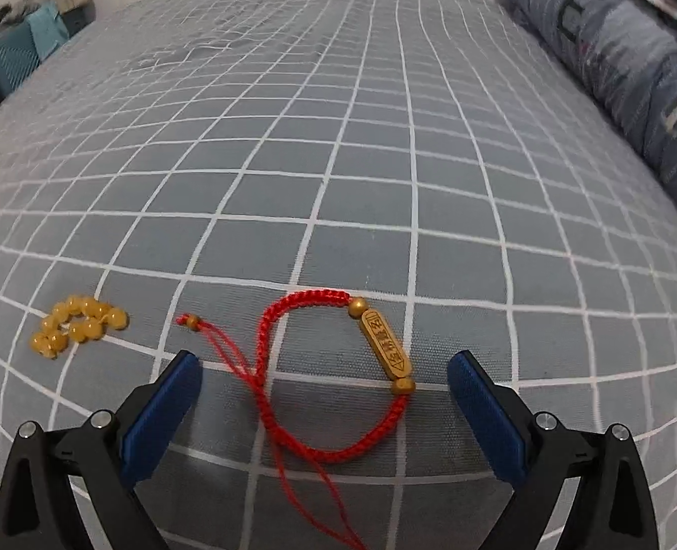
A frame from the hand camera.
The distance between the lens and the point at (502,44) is 423 mm.
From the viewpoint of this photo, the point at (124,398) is 96 mm away.
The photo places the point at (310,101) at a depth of 231 mm.
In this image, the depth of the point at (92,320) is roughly 109 mm.
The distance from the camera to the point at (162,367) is 106 mm.
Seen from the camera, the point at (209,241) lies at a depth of 140 mm.
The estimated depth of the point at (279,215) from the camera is 151 mm.
